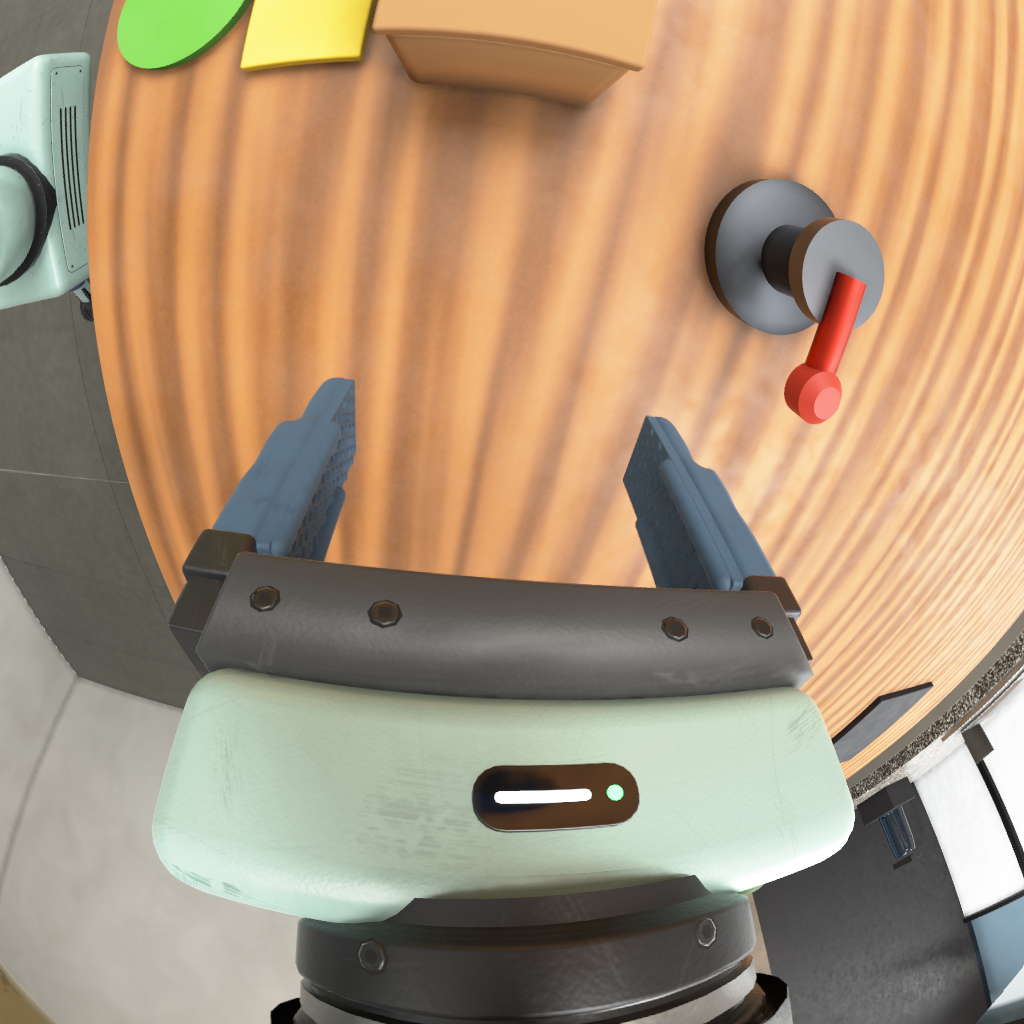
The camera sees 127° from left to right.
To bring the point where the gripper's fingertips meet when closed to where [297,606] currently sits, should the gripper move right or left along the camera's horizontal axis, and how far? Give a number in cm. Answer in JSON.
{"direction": "left", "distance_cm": 2.5}

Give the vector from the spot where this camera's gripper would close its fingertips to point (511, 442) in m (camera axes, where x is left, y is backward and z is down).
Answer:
(-0.004, -0.147, -0.018)

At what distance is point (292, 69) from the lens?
0.481ft

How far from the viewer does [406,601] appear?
6.3 centimetres

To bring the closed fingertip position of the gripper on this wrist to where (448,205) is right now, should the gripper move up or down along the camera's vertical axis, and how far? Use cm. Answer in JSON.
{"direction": "up", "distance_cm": 13.7}

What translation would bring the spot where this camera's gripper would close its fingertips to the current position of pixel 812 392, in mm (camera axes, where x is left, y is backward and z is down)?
(-152, -38, -32)

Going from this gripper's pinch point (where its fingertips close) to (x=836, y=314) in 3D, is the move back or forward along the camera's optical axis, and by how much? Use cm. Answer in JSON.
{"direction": "forward", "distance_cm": 2.1}

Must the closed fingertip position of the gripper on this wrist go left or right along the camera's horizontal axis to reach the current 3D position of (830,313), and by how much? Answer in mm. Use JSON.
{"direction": "right", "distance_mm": 161}

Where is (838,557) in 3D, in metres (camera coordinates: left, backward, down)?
(-0.335, -0.392, 0.047)

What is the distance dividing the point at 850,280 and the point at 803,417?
76 mm

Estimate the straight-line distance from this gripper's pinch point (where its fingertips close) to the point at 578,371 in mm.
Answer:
141

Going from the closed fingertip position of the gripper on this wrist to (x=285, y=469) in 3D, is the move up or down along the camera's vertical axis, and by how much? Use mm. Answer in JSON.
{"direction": "down", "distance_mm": 17}

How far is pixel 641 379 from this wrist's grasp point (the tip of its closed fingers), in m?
0.162

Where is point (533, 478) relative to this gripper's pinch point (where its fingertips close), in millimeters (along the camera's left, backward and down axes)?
(-19, -165, 4)

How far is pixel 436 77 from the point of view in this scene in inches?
5.91

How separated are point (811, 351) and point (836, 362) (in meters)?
0.014

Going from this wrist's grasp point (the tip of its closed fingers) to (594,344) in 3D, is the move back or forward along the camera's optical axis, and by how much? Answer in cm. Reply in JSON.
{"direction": "forward", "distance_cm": 11.1}

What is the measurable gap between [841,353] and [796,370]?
1.05 inches

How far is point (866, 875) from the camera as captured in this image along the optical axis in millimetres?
1231

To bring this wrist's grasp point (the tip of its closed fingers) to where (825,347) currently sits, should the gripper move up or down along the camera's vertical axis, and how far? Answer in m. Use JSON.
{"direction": "up", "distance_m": 0.054}
